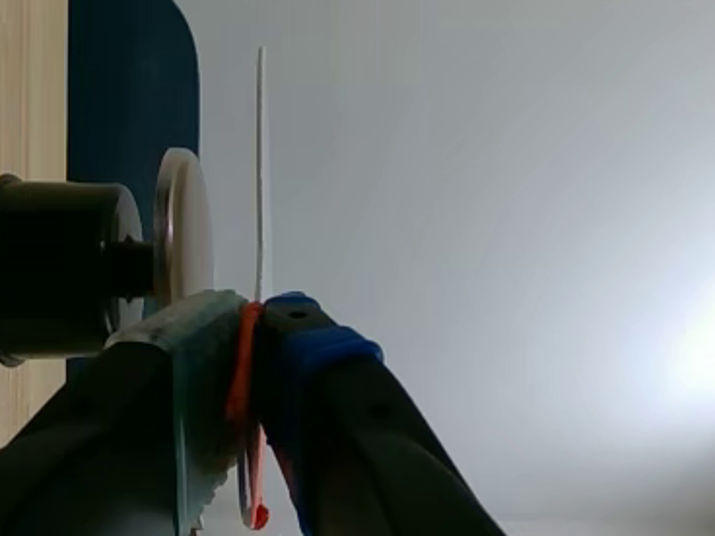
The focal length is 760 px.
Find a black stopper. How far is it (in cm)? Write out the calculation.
Position in the image: (61, 255)
Edges: (62, 183), (62, 356)
Size in pixels = 356 − 183 = 173 px
Physical size ≈ 3.5 cm
Distance from the camera = focal length × physical size / size in pixels = 760 × 3.5 / 173 = 15.4 cm
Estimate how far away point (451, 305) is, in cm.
165.0
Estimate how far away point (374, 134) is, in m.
1.269
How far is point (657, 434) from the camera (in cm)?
209.4
